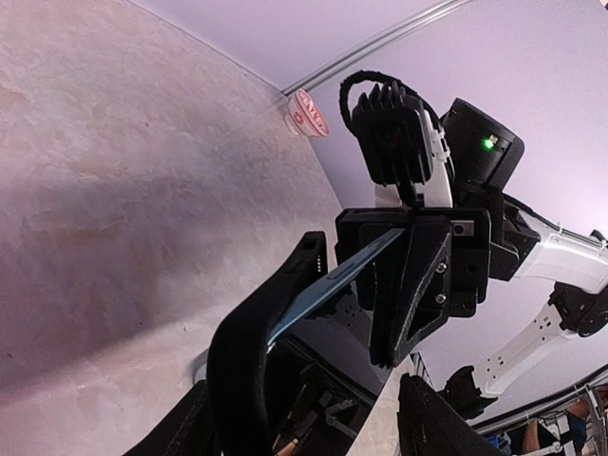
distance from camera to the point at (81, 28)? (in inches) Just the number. 9.3
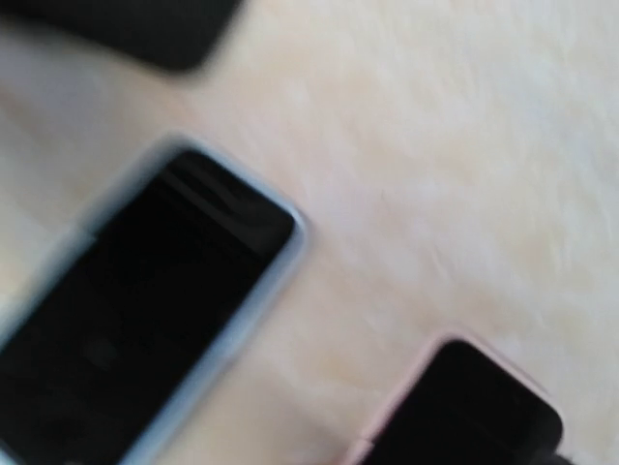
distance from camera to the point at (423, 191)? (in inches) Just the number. 9.5
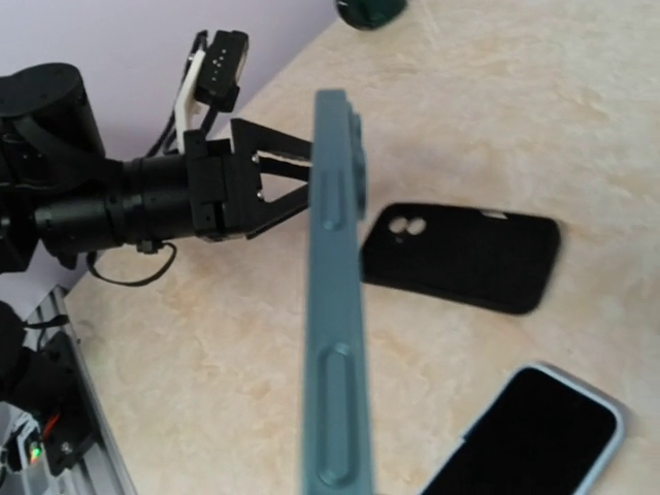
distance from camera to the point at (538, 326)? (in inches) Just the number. 12.6
